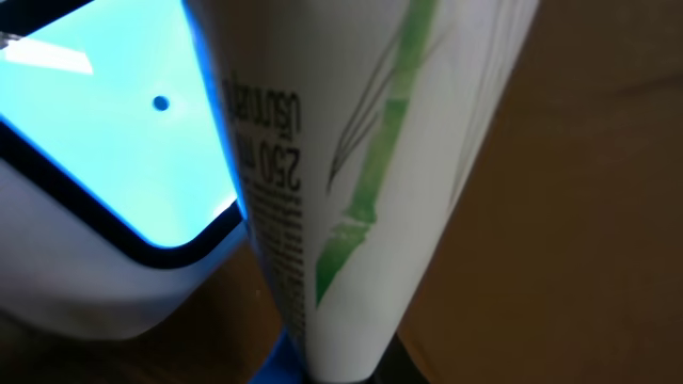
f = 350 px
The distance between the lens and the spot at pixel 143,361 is 15 centimetres.
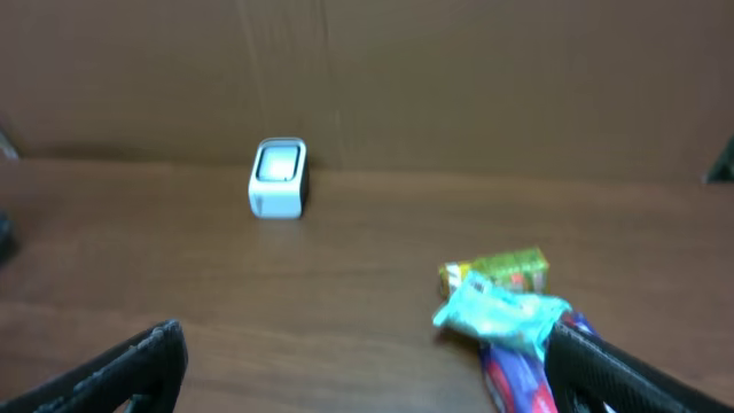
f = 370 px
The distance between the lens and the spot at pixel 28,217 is 70 centimetres.
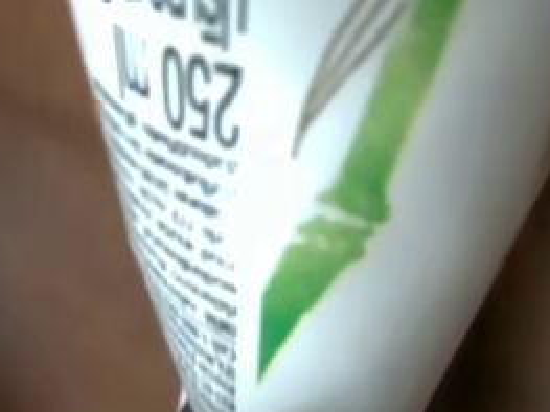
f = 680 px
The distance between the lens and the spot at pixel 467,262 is 6 centimetres.
